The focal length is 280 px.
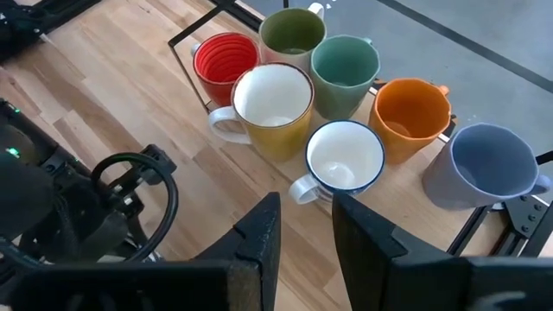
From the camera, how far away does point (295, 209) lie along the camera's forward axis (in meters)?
0.43

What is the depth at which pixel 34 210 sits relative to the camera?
0.18 m

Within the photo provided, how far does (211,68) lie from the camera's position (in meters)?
0.39

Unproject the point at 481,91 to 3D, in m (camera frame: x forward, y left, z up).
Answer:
(1.494, -1.077, 0.351)

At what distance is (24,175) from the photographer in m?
0.18

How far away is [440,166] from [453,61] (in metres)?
1.58

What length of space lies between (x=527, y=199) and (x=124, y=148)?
0.64 meters

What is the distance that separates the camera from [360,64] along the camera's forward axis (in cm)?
38.6

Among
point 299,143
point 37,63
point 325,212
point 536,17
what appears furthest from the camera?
point 536,17

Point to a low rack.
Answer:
(187, 41)

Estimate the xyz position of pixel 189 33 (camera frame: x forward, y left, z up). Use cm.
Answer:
(59.0, 19.5, 26.0)

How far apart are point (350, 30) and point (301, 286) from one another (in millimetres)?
1683

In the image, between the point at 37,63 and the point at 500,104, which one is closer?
the point at 37,63

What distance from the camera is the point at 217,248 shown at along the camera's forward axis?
6.3cm

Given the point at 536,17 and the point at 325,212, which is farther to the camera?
the point at 536,17

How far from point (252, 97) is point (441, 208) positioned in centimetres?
29.2

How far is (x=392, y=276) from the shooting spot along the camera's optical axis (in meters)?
0.06

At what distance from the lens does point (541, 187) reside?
298 millimetres
